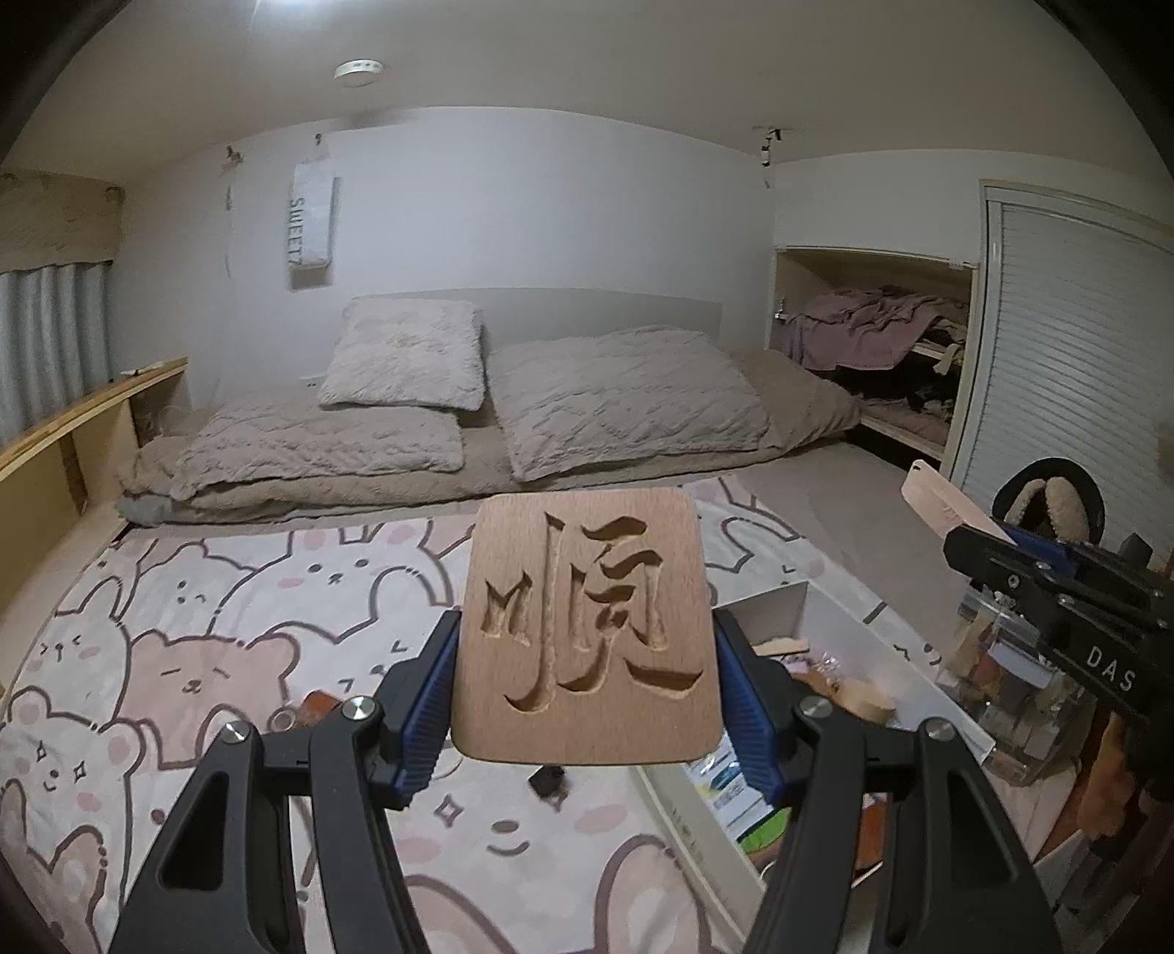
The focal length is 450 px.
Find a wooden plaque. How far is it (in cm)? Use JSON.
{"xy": [588, 632], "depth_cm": 10.3}
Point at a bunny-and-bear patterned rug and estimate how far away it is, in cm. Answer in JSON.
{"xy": [221, 624], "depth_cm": 49.3}
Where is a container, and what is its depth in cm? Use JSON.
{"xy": [771, 606], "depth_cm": 47.7}
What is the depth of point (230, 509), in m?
0.71
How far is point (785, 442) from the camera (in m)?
1.10
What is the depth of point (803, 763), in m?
0.06
